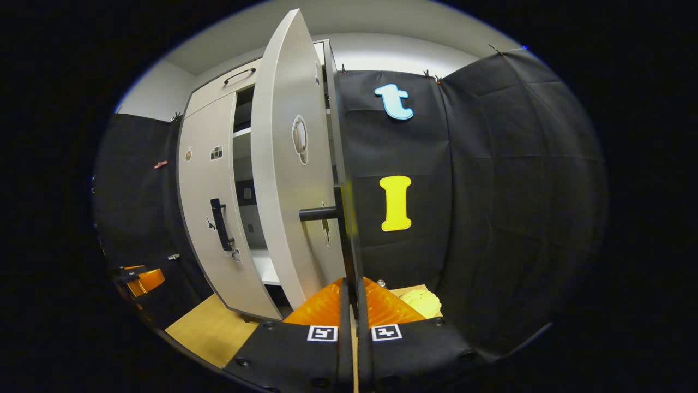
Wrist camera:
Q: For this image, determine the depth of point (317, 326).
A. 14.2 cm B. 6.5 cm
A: B.
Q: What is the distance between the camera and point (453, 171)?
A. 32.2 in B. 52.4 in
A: A.
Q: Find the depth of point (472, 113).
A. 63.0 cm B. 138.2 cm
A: A.
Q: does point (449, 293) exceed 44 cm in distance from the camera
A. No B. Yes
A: B.
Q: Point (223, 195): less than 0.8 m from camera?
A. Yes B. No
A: A.
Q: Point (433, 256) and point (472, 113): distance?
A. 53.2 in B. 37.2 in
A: B.
